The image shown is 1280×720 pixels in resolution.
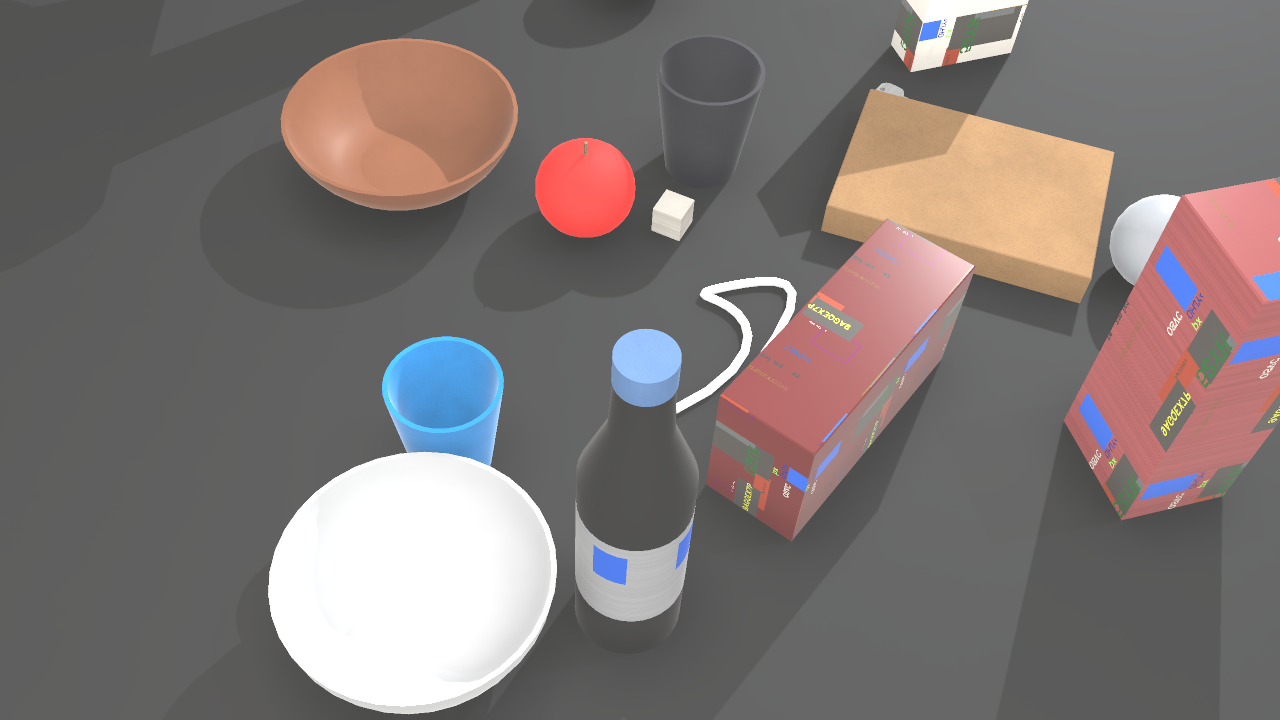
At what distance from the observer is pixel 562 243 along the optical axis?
0.907m

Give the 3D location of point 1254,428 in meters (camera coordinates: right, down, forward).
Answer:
(0.350, 0.039, 0.735)

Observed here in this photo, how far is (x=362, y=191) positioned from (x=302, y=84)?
0.400ft

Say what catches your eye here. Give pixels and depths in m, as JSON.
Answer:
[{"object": "bottle", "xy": [635, 502], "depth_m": 0.601}, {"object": "box", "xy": [835, 377], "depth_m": 0.727}]

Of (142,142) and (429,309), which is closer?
(429,309)

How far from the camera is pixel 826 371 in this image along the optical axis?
0.729 metres

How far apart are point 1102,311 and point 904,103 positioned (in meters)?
0.217

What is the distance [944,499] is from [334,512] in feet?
1.195

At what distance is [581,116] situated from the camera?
99.0 cm

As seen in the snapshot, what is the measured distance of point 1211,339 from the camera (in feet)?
2.196

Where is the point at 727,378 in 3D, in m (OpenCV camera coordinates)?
(0.057, 0.012, 0.835)

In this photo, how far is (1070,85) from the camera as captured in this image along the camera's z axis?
1039 millimetres

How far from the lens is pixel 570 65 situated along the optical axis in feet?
3.368

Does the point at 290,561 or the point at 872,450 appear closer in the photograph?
the point at 290,561

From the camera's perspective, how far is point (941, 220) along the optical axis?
2.954 ft

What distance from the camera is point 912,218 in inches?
35.44

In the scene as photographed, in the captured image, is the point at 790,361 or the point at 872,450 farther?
the point at 872,450

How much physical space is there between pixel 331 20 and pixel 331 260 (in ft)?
0.869
